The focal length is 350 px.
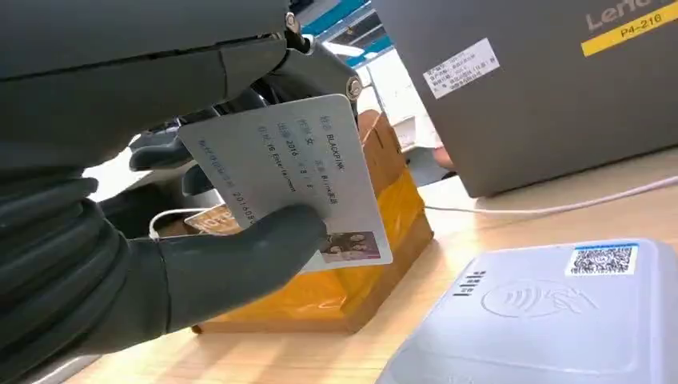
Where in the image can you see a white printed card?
[296,172]

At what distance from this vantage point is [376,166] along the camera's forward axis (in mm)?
280

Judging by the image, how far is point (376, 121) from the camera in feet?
1.006

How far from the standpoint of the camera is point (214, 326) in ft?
1.054

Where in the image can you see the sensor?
[544,315]
